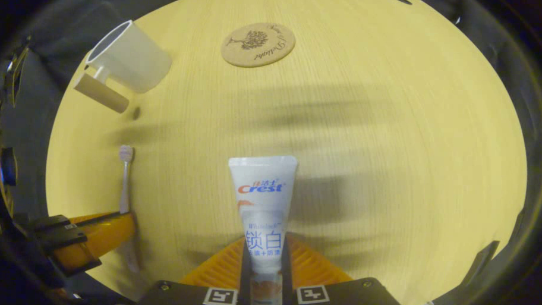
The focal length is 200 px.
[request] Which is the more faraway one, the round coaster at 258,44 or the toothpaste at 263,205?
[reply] Farther: the round coaster
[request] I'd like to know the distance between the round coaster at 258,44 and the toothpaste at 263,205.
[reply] It comes to 200 millimetres.
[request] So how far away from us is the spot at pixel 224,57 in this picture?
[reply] 200 millimetres from the camera.
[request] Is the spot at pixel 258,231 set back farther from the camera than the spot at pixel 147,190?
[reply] no
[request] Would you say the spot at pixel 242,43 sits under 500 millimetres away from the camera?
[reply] yes
